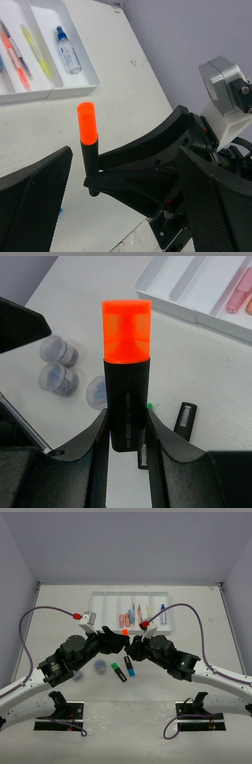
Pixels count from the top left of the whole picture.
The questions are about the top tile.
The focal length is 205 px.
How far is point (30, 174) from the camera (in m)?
0.098
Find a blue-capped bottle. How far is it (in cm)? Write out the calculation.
Position in the image: (68, 50)
Opposite edges: (58, 27), (76, 73)
Size in pixels = √((76 - 58)² + (73 - 27)²) = 49 px
Real size ≈ 13.2 cm
Depth = focal length · real size / size in pixels = 205 · 13.2 / 49 = 55.2 cm
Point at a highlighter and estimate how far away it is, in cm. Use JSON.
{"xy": [88, 142], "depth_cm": 19.1}
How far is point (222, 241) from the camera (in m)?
0.086
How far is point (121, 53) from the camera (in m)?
0.699
